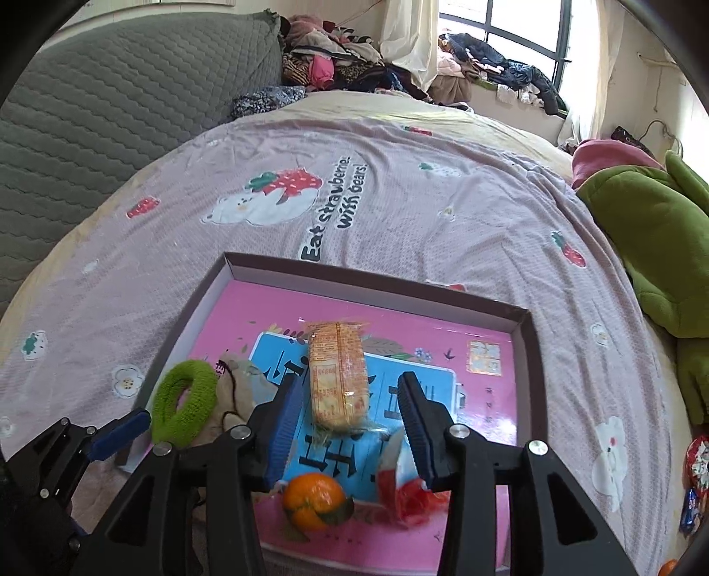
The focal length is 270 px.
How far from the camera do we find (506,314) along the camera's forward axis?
220 mm

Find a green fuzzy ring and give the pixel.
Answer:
(186,408)

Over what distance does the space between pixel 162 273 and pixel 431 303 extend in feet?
0.957

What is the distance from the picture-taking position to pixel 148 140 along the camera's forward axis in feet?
1.657

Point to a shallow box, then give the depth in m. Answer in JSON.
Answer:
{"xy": [527, 355], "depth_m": 0.199}

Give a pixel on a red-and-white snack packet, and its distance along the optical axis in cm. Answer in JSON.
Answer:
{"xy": [406, 492], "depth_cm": 11.5}

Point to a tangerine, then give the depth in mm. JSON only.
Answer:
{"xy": [315, 501], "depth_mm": 122}

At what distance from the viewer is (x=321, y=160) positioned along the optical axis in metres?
0.419

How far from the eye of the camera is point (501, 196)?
0.374 meters

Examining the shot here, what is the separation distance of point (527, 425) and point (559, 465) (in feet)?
0.474

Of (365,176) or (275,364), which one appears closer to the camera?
(275,364)

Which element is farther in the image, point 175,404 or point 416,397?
point 175,404

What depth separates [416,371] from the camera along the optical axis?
0.207m

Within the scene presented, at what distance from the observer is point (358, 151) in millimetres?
449

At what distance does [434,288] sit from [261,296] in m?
0.157

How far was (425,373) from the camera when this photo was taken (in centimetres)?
20.6

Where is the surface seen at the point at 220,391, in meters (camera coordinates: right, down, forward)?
(-0.081, 0.050, 0.149)

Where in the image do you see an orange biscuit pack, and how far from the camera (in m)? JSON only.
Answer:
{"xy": [339, 377], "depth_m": 0.174}

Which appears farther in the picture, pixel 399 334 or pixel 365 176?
pixel 365 176

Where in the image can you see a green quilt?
(656, 239)

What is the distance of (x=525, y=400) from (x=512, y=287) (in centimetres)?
13.4

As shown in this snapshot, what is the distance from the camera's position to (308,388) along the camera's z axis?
0.193m

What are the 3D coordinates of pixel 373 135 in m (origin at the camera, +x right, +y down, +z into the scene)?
(0.048, -0.385, 0.512)
